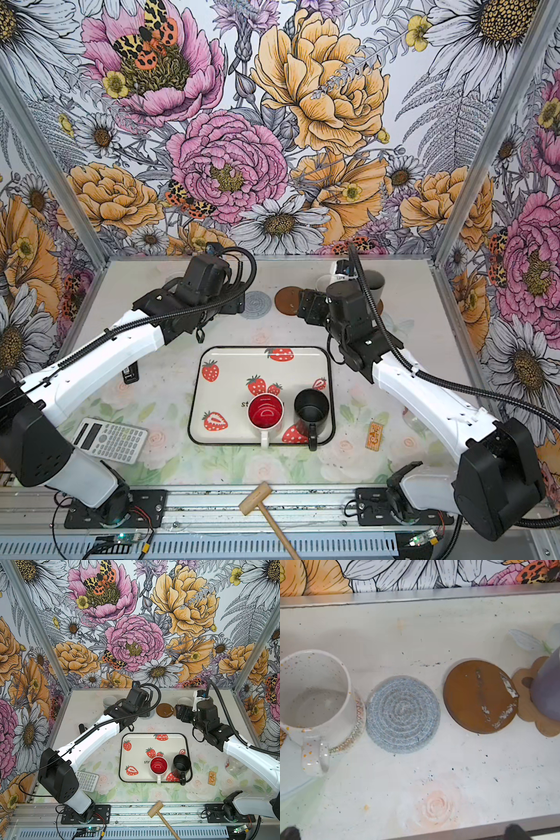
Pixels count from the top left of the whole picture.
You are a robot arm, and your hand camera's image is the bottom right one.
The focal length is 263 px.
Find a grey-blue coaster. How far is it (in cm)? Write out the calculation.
Position in the image: (402, 714)
Opposite edges: (403, 675), (403, 753)
Size in the image = 753 - 675 = 78 px
Real size ≈ 11.0 cm
Distance = focal length × real size / size in the image = 263 × 11.0 / 78 = 37.1 cm
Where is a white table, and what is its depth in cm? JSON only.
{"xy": [484, 775], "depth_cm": 35.0}
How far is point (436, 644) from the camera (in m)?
0.436
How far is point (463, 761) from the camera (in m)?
0.357
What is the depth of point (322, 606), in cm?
45.5
